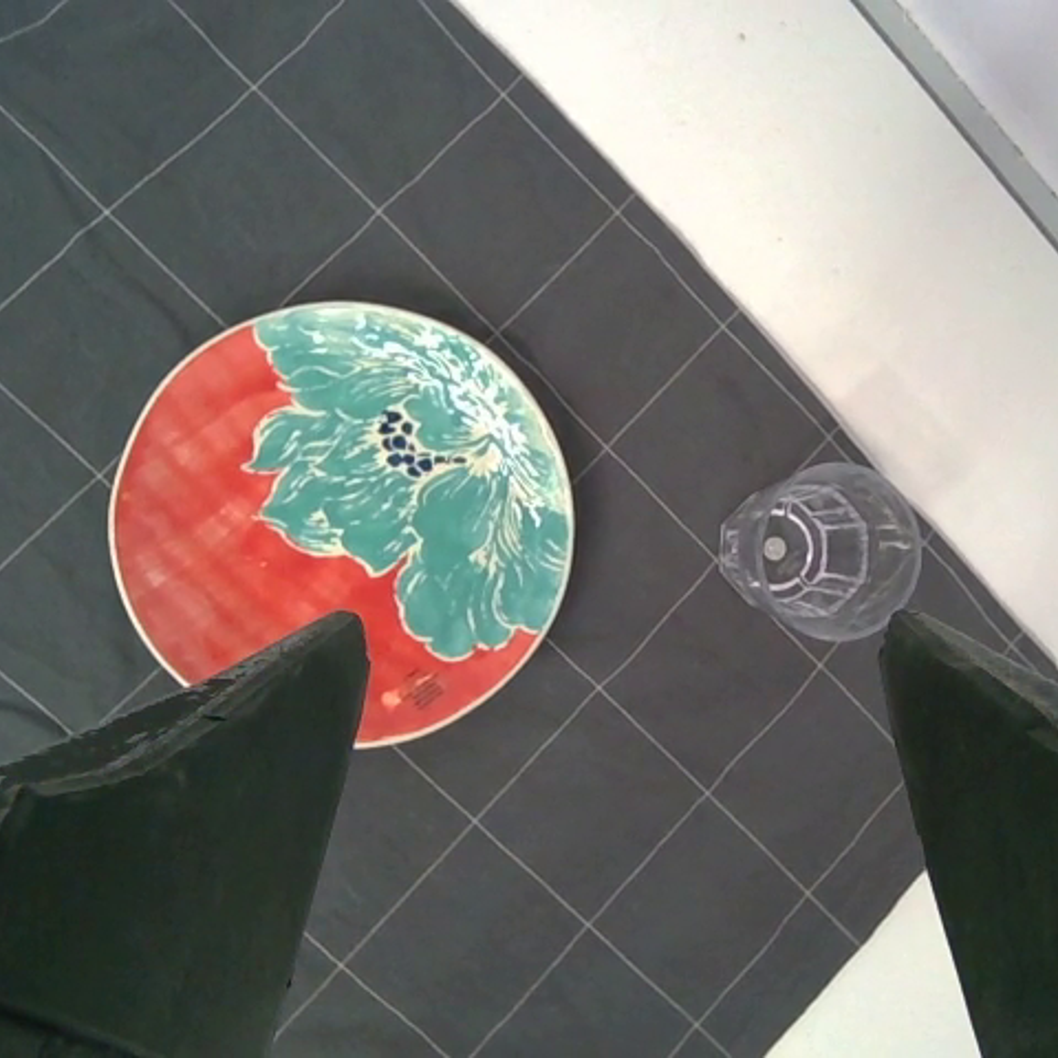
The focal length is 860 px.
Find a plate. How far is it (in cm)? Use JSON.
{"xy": [340, 457], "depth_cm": 43.6}
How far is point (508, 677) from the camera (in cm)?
43.4
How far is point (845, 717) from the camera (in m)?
0.50
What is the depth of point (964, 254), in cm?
52.2
